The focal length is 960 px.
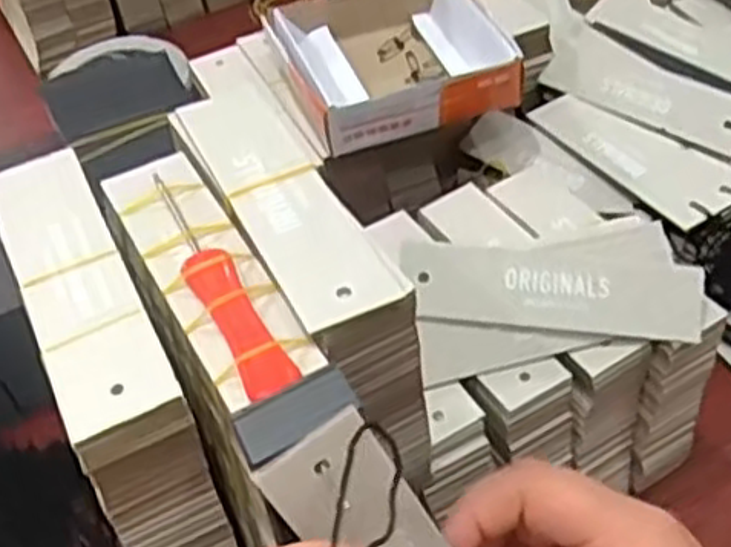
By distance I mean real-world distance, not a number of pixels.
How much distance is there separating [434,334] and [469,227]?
0.264 ft

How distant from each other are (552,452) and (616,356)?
0.06 m

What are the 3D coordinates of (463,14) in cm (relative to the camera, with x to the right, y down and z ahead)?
(5.5, -14.6, 53.6)

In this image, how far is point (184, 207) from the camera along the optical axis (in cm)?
33.1

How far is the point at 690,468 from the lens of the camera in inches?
18.79

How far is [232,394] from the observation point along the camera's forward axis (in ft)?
0.89

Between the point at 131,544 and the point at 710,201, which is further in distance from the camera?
the point at 710,201

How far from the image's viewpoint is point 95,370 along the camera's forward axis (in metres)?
0.28

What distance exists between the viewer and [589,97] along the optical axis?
1.802ft

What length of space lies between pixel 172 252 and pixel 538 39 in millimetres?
347

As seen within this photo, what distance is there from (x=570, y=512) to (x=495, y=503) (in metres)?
0.02

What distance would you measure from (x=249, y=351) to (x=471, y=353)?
0.446 ft

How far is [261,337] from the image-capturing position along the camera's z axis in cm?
28.2

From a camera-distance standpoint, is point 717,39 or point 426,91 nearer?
point 426,91

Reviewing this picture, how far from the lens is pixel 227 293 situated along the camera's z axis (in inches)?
11.64

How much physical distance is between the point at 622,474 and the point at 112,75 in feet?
1.22

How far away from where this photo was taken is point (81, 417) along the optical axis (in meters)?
0.27

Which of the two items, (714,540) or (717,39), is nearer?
(714,540)

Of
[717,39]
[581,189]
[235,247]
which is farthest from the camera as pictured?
[717,39]

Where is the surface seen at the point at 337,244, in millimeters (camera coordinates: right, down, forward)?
(-9, -9, 302)

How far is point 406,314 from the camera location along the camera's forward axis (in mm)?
294

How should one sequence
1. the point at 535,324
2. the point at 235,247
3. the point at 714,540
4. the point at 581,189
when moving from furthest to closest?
the point at 581,189
the point at 714,540
the point at 535,324
the point at 235,247

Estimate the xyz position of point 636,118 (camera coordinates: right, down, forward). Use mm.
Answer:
(151, -86, 527)
